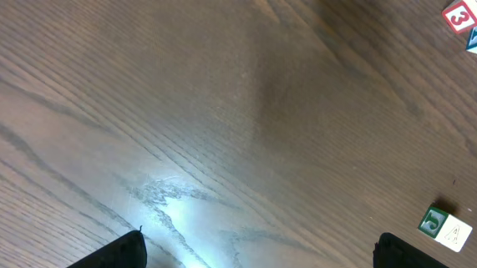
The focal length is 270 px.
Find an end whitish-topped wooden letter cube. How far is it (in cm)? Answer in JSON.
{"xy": [449, 230], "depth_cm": 27.0}
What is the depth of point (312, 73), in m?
0.28
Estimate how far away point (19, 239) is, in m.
0.27
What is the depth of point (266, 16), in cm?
26.9
